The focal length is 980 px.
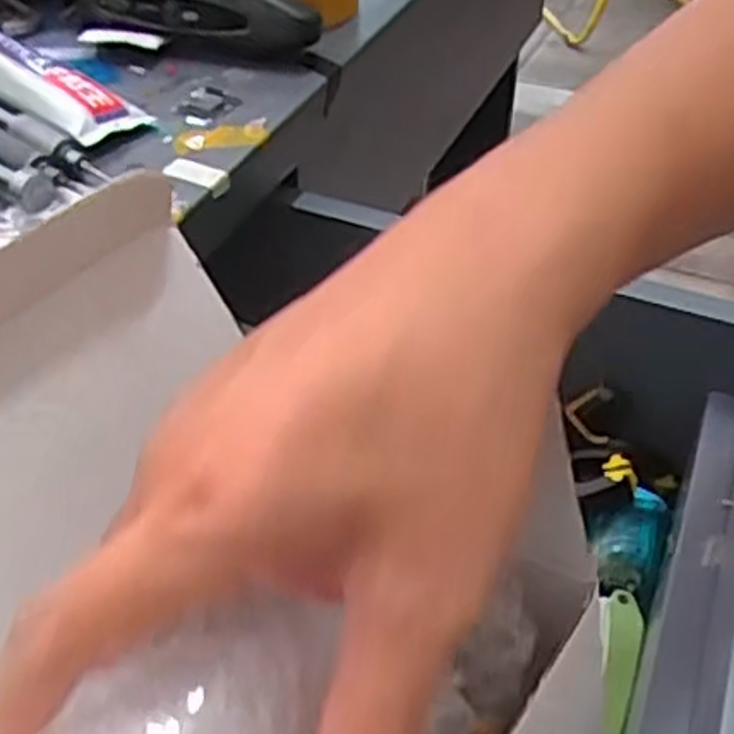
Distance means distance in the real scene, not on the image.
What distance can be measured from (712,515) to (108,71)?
1.239ft

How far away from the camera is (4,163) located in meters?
0.426

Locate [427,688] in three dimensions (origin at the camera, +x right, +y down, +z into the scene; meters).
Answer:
(0.013, 0.069, 0.216)

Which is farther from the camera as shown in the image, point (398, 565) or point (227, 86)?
point (227, 86)

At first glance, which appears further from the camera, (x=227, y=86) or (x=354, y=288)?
(x=227, y=86)

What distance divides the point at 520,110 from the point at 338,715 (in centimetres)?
199.2

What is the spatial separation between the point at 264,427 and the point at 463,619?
59 millimetres

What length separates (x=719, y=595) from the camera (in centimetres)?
39.4

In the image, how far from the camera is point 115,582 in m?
0.213

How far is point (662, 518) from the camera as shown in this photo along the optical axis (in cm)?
48.8

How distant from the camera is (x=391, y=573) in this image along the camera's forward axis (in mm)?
211

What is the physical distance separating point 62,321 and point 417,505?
0.419ft

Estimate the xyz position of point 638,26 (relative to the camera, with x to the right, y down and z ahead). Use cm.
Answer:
(68.6, -85.9, 244.9)

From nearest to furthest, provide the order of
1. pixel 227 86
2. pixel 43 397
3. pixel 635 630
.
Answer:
pixel 43 397, pixel 635 630, pixel 227 86

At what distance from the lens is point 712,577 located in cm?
40.2

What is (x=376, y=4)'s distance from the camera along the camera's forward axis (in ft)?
2.023

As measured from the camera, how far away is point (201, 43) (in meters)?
0.528

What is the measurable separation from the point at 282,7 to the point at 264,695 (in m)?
0.393

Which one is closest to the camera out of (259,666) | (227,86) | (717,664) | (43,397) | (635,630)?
(259,666)

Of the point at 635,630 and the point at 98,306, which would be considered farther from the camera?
the point at 635,630

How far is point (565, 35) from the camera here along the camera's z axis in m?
2.312

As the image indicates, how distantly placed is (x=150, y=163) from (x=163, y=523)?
0.931 feet

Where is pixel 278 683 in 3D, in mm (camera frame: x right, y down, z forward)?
(-21, 74, 233)
